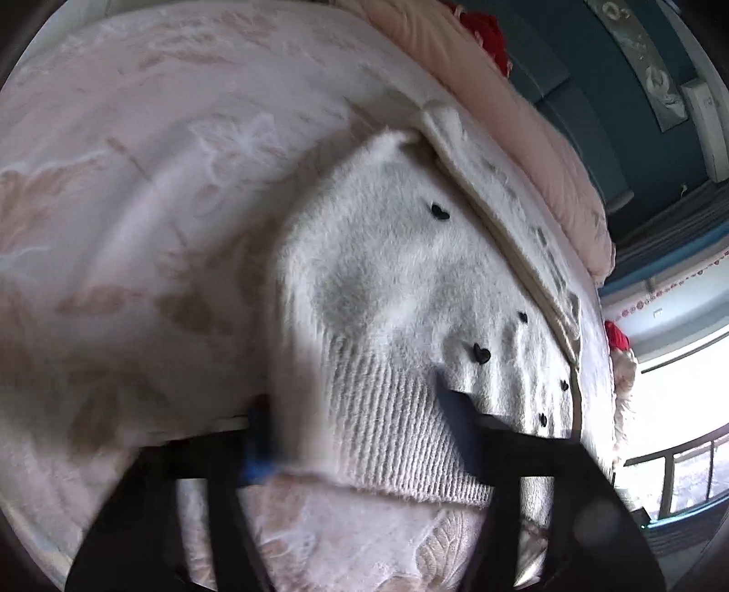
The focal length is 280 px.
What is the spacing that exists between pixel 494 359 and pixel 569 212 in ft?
3.71

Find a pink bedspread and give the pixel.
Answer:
(136, 205)

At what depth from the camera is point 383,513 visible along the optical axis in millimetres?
121

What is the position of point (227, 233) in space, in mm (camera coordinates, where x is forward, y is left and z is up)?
(126, 67, 32)

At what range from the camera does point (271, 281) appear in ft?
0.42

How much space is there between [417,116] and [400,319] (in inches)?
9.61

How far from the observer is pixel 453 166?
26.5 cm

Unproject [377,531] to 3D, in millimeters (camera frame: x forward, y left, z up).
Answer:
(114, -9, -130)

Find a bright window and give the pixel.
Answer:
(684, 387)

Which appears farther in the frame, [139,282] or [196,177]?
[196,177]

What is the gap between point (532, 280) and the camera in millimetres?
315

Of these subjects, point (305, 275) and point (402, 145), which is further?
point (402, 145)

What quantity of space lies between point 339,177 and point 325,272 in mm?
77

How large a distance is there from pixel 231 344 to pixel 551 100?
77.08 inches

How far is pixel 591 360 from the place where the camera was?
0.61m

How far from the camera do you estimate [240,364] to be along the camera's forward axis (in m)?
0.11

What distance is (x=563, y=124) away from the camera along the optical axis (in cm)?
114.1

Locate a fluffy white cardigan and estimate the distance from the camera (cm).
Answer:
[401,283], 17.9 cm

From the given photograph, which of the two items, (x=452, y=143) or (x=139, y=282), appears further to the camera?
(x=452, y=143)

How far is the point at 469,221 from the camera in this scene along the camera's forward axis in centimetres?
28.1

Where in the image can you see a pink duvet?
(523, 119)
